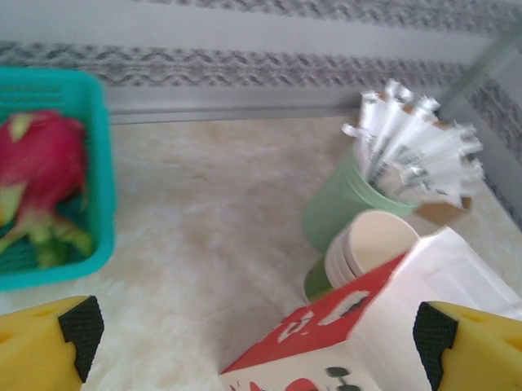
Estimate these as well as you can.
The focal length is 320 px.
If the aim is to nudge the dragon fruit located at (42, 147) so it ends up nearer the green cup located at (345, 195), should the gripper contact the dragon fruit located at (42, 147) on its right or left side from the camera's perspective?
Left.
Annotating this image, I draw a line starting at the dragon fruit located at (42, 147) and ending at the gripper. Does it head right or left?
Right.
